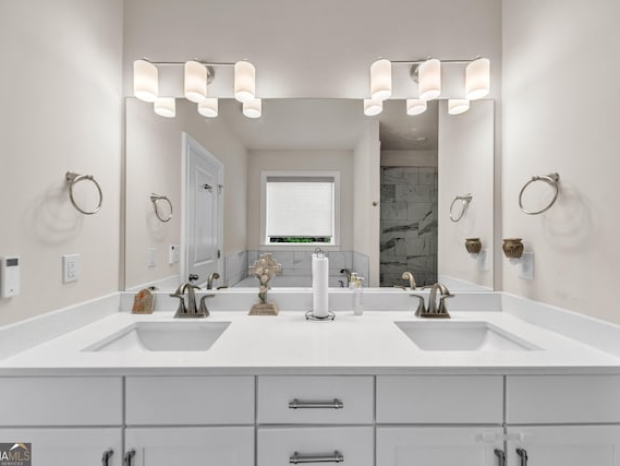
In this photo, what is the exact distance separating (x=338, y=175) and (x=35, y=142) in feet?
4.02

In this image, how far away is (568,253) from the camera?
4.12 feet

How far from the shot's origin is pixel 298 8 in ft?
5.46

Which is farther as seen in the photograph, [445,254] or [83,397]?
[445,254]

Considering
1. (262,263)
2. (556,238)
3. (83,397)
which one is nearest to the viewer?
(83,397)

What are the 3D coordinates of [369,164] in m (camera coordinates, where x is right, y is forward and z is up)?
(0.31, 1.71, 0.35)

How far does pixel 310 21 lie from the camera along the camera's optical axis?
5.47 ft

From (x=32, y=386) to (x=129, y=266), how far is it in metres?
0.75

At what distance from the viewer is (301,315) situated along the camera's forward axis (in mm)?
1572

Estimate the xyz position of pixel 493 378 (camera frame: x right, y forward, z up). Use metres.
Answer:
(0.55, 0.99, -0.43)

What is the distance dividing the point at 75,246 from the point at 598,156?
6.42 ft

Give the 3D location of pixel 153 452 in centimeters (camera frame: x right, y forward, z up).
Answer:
(-46, 97, -64)

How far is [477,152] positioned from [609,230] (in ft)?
2.45

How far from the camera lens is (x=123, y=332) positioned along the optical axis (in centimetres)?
136

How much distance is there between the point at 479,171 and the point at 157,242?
1.68 metres

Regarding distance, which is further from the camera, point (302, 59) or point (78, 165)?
point (302, 59)

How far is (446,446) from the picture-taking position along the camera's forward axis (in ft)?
3.24

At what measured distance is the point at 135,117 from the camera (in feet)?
5.43

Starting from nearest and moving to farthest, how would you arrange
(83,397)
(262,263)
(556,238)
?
(83,397)
(556,238)
(262,263)

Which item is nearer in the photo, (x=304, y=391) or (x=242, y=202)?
(x=304, y=391)

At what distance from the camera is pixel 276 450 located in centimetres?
97

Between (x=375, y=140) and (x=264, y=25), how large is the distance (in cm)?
80

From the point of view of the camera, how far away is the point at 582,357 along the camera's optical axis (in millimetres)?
1054
